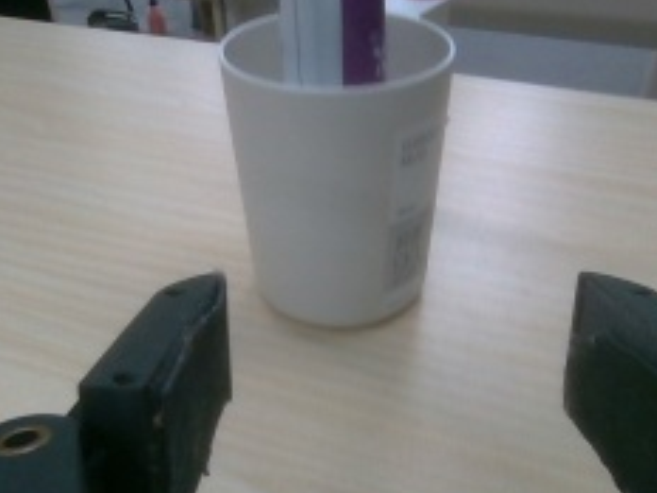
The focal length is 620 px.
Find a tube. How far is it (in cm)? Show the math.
Position in the image: (329, 9)
Opposite edges: (281, 9), (383, 9)
Size in the image = 383 − 281 = 102 px
Real size ≈ 2.9 cm
Depth = focal length × real size / size in the image = 620 × 2.9 / 102 = 17.6 cm
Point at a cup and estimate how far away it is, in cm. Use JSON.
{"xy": [338, 171], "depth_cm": 18.8}
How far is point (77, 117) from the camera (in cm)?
38.8
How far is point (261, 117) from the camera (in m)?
0.184
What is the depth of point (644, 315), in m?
0.083
